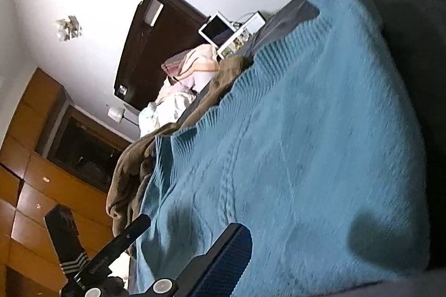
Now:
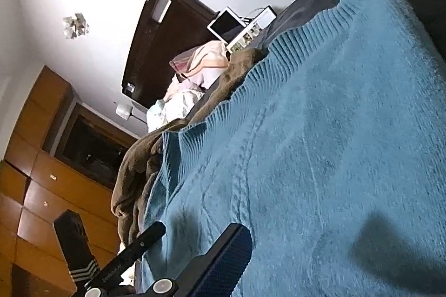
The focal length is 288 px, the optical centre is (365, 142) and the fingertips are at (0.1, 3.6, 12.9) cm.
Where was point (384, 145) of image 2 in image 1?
[344, 151]
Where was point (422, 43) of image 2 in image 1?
[381, 61]
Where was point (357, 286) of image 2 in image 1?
[321, 271]
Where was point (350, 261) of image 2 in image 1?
[316, 250]
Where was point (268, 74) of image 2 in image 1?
[253, 83]
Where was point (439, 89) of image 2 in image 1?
[390, 103]
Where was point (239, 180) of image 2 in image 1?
[226, 181]
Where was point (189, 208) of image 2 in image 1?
[181, 208]
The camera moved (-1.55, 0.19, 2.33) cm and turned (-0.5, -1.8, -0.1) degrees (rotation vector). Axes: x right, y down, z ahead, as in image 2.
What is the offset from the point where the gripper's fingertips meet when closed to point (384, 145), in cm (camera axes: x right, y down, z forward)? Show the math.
In image 1: (344, 151)
Lens distortion: small
With the camera's turn undone = (344, 151) rotated by (0.5, 1.8, 0.1) degrees = (353, 148)
Shift in x = 353 - 384 = -31 px
Pixels from centre = 353 - 365 = -12 px
Depth = (focal length · move right - pixels from centre · move ahead) / shift = (288 · (-1.55) - (-12) · 2.33) / (-31) = (-446.4 - (-27.96)) / (-31) = -418.44 / (-31) = 13.5 cm
Right of the camera = (x - centre x) · depth / focal length = (384 - 365) · 13.5 / 288 = 0.9 cm
Down from the camera = (y - centre y) · depth / focal length = (145 - 142) · 13.5 / 288 = 0.1 cm
From the fingertips = (right, down, depth) - fingertips = (0.9, 0.1, 13.5) - (0.1, 3.6, 12.9) = (0.8, -3.5, 0.6) cm
Between the fingers? no
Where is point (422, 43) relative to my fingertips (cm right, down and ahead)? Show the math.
In image 1: (381, 61)
Lens distortion: small
With the camera's turn undone = (381, 61) rotated by (0.5, 1.8, 0.1) degrees = (390, 58)
Shift in x = 390 - 422 = -32 px
Pixels from centre = 390 - 365 = 25 px
Depth = (focal length · move right - pixels from centre · move ahead) / shift = (288 · (-1.55) - 25 · 2.33) / (-32) = (-446.4 - 58.25) / (-32) = -504.65 / (-32) = 15.8 cm
Right of the camera ≈ 3.3 cm
Down from the camera ≈ -5.7 cm
From the fingertips = (right, down, depth) - fingertips = (3.3, -5.7, 15.8) - (0.1, 3.6, 12.9) = (3.2, -9.3, 2.9) cm
Between the fingers? no
